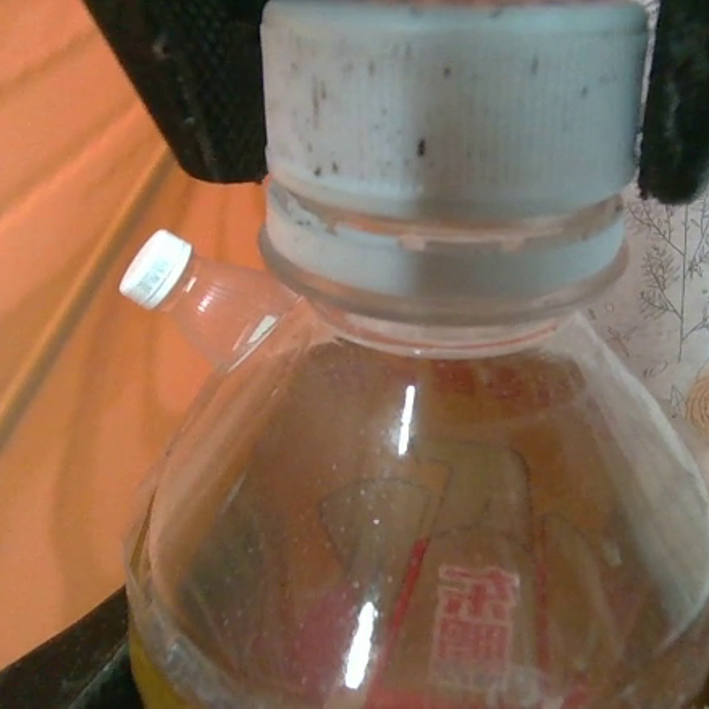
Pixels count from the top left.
Operator: How long is the white cap at 155,268, measured along its longest visible side (cm)? A rough figure will do.
Robot: Somewhere around 4cm.
